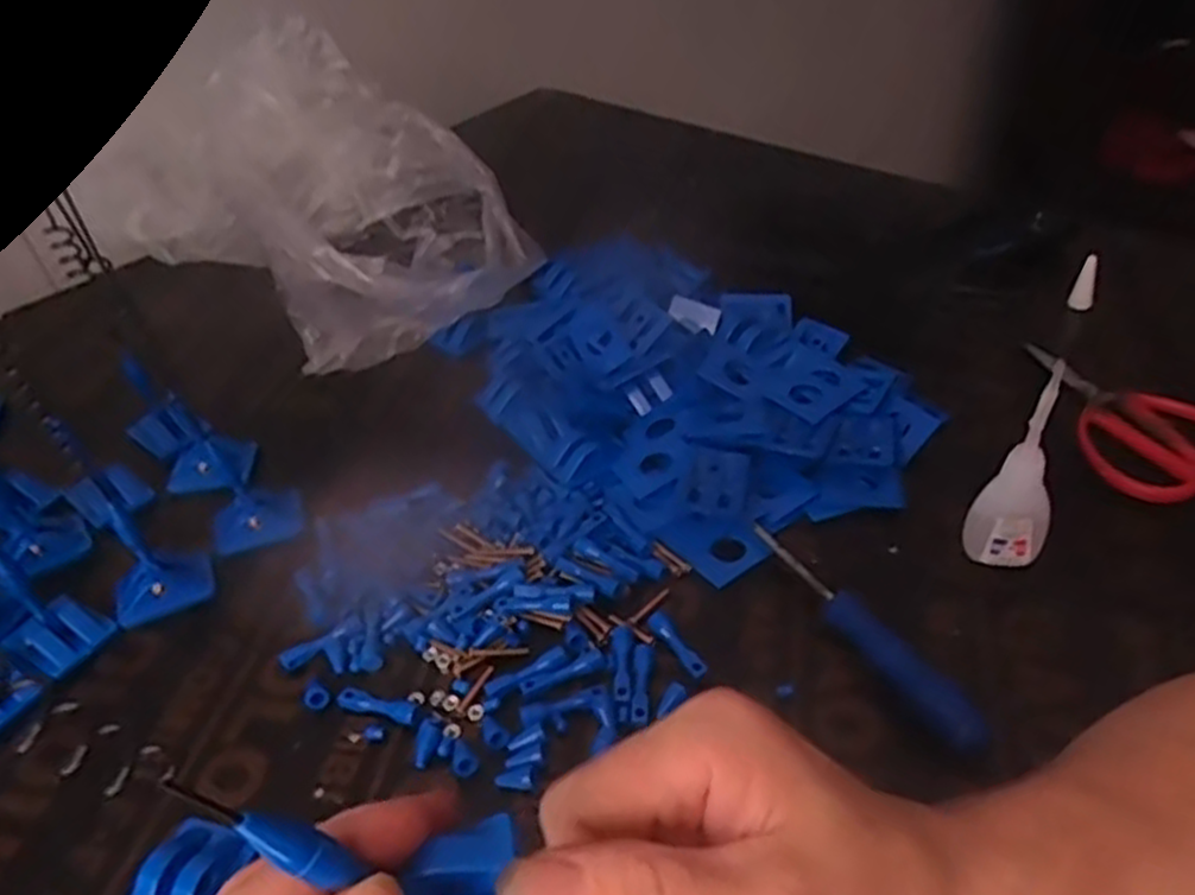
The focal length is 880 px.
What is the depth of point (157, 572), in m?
0.397
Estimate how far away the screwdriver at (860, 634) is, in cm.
38.4
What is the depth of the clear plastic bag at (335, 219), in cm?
61.5
